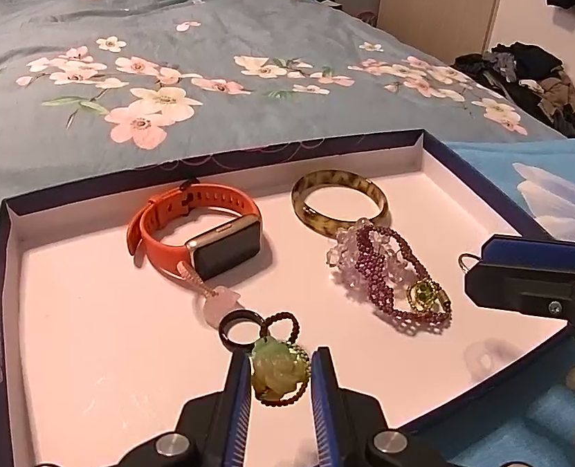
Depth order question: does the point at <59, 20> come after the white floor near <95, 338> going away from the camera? yes
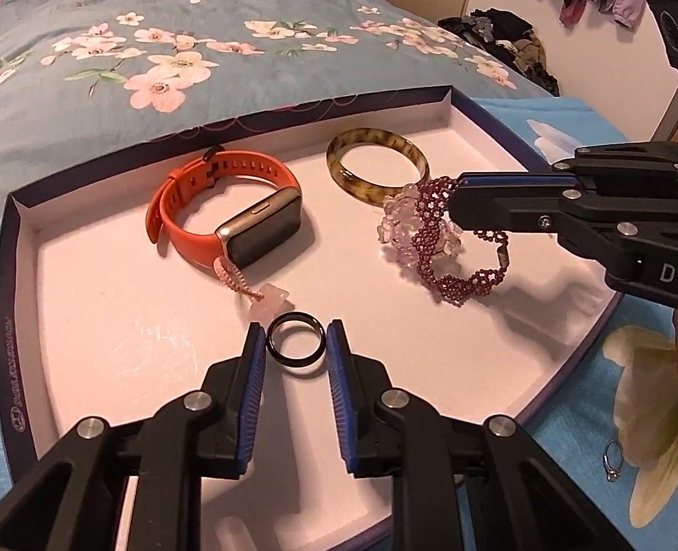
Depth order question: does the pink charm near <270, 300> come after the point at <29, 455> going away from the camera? yes
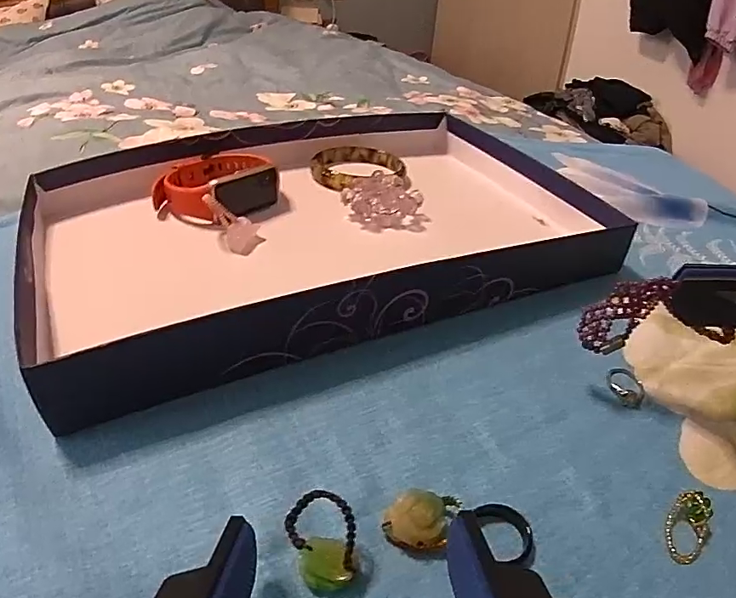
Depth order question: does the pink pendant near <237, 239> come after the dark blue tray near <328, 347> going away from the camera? yes
